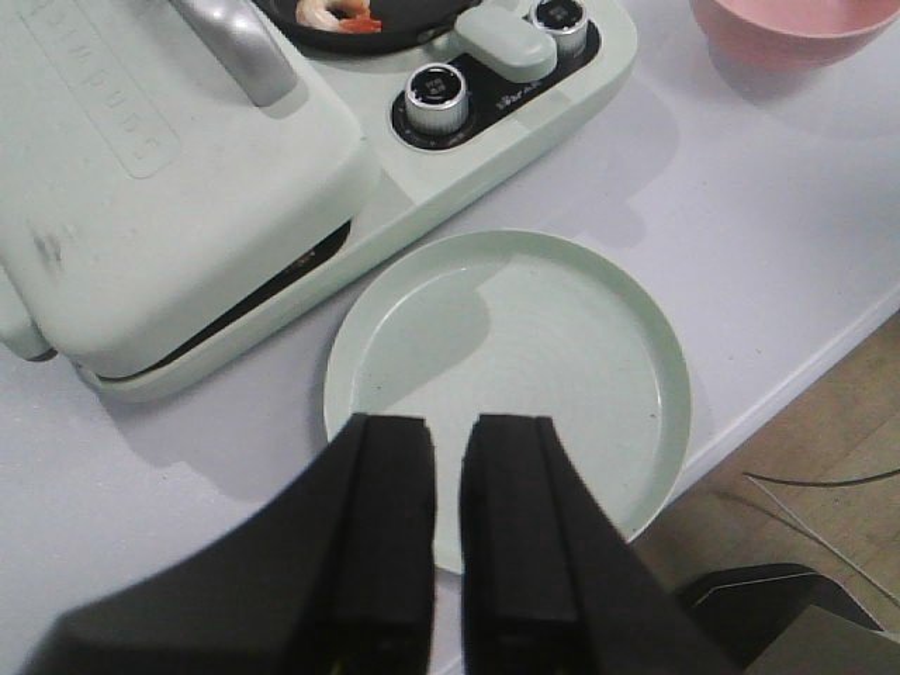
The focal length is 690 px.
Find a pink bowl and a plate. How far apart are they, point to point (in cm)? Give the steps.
Pink bowl: pixel (769, 34), depth: about 40.0 cm
Plate: pixel (513, 322), depth: about 38.1 cm
Offset in the image plane: about 22.2 cm
Depth offset = 40.0 - 38.1 = 1.9 cm
Total distance = sqrt(offset in the image plane^2 + depth offset^2) = sqrt(22.2^2 + 1.9^2) = 22.3 cm
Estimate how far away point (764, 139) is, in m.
0.44
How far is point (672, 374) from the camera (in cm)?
35.7
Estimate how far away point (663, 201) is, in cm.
42.0
